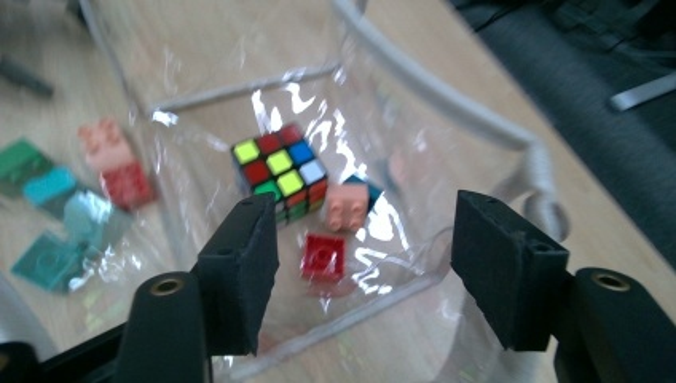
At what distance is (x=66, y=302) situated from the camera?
9.80 inches

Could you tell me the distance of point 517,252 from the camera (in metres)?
0.07

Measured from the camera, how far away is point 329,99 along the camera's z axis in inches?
14.21

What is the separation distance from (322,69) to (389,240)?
196 mm

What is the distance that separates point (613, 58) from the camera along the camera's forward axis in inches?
59.64

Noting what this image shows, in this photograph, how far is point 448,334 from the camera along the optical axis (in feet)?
0.92

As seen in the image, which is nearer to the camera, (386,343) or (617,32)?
(386,343)

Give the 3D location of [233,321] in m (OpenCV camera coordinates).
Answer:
(-0.021, 0.027, 0.071)

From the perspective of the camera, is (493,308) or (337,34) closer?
(493,308)

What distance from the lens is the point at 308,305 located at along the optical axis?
0.27 metres

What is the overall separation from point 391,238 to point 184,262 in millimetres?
173

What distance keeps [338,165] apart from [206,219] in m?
0.13

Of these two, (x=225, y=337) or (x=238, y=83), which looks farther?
(x=238, y=83)

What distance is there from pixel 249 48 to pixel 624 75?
1758 millimetres

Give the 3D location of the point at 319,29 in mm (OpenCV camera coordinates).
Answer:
(-21, -188, 401)

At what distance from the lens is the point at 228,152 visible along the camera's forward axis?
12.54 inches

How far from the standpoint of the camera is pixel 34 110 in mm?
307
